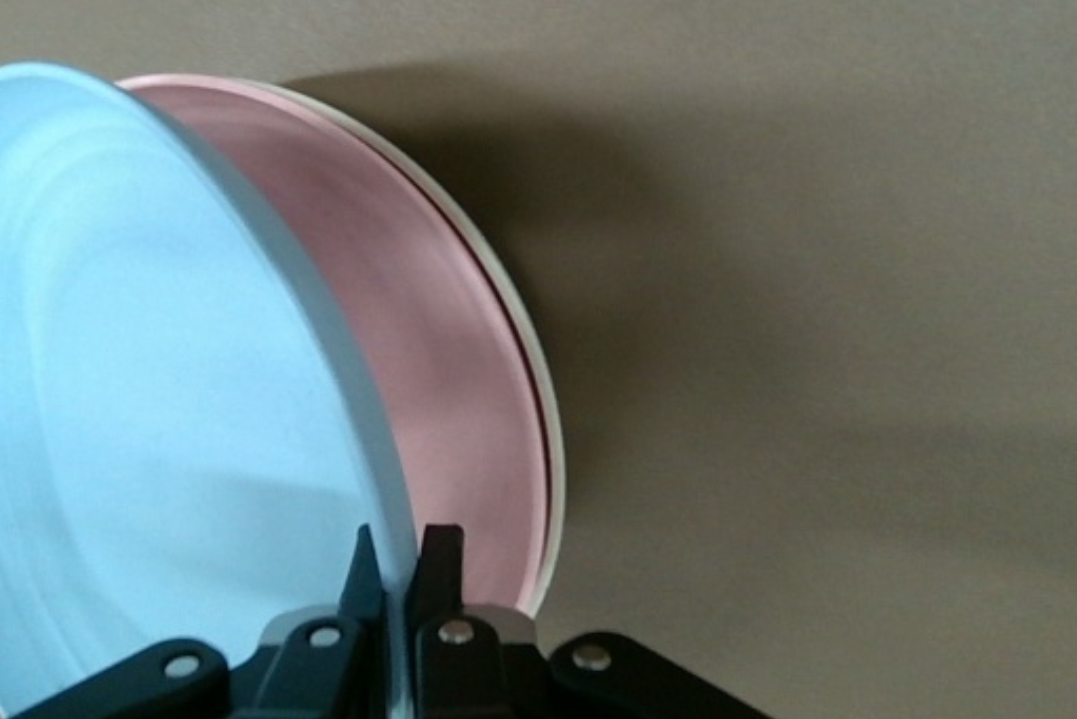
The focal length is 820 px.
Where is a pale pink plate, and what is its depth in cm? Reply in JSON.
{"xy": [441, 376], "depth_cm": 19.7}
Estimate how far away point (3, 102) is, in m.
0.174
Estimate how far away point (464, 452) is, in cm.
19.6
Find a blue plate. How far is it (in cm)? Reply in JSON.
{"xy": [125, 397], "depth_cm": 21.1}
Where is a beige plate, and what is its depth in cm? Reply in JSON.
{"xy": [553, 452], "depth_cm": 20.0}
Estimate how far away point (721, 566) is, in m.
0.211
